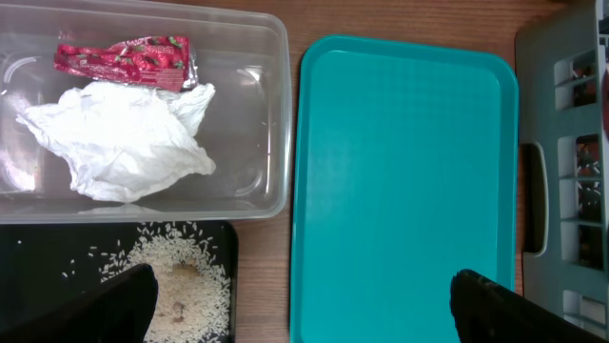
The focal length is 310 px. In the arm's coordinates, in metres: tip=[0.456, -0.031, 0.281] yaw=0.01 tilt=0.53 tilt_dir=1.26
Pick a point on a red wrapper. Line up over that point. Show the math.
Red wrapper: pixel (147, 61)
Spot straight below the gripper: (264, 216)
Error right in the picture: about -0.123 m
Error up in the picture: about 0.157 m
Picture right, in the arm's axes = (cos(yaw), sin(yaw)) = (cos(0.01), sin(0.01)) = (1.000, 0.010)
Picture up, in the arm's axes = (-sin(yaw), cos(yaw)) = (-0.010, 1.000)
Move = error right * picture right + error up * picture up = -0.123 * (1.000, 0.010) + 0.157 * (-0.010, 1.000) = (-0.125, 0.156) m
Target = tip + move = (0.456, -0.031) + (-0.125, 0.156) = (0.331, 0.125) m
Distance to move = sqrt((-0.125)^2 + 0.156^2) = 0.200 m
Lined up already (within 0.02 m)? 0.200 >= 0.02, so no
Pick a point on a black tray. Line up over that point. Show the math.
Black tray: pixel (36, 290)
Spot straight below the gripper: (264, 216)
Error right in the picture: about -0.241 m
Error up in the picture: about -0.088 m
Picture right, in the arm's axes = (cos(yaw), sin(yaw)) = (cos(0.01), sin(0.01)) = (1.000, 0.010)
Picture up, in the arm's axes = (-sin(yaw), cos(yaw)) = (-0.010, 1.000)
Move = error right * picture right + error up * picture up = -0.241 * (1.000, 0.010) + (-0.088) * (-0.010, 1.000) = (-0.240, -0.090) m
Target = tip + move = (0.456, -0.031) + (-0.240, -0.090) = (0.216, -0.121) m
Distance to move = sqrt((-0.240)^2 + (-0.090)^2) = 0.256 m
Lined up already (within 0.02 m)? 0.256 >= 0.02, so no
